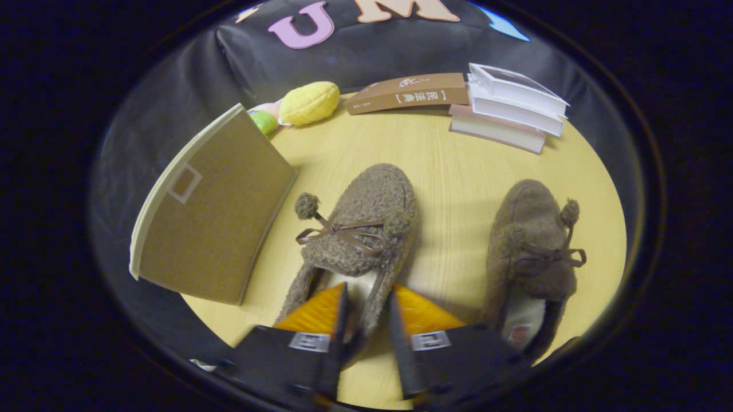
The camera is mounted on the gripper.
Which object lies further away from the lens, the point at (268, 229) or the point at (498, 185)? The point at (268, 229) is the more distant one.
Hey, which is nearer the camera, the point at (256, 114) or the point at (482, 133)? The point at (482, 133) is nearer.
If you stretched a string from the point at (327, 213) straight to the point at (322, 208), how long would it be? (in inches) Looks like 0.6 inches.
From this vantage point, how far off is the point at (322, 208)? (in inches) 9.8 inches or so.
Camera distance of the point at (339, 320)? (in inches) Roughly 3.4 inches.
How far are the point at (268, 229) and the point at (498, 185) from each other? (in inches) Looks like 13.0 inches.
